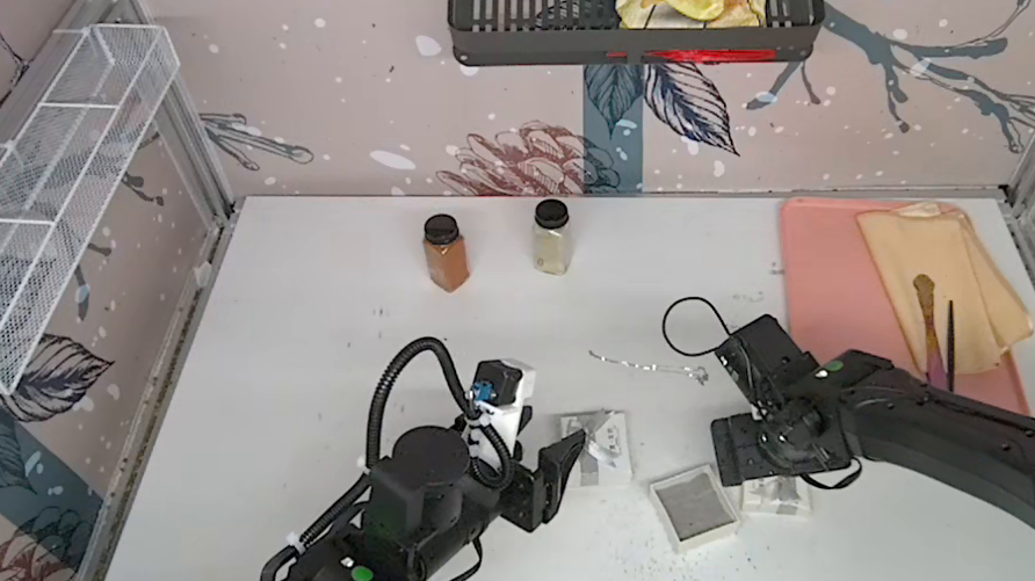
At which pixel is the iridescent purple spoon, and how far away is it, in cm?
(924, 284), 111.2 cm
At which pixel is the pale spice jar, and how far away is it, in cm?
(551, 234), 108.5 cm
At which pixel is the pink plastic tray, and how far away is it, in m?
(844, 292), 1.108 m
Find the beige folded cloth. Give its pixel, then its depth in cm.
(916, 239), 116.3 cm
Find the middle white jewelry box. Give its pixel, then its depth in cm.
(605, 460), 91.7 cm
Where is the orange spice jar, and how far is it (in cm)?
(446, 253), 106.7 cm
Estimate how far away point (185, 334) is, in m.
1.148
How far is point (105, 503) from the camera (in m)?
0.985
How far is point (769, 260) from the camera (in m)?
1.158
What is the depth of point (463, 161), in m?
1.229
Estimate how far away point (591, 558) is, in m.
0.896
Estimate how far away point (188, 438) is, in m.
1.017
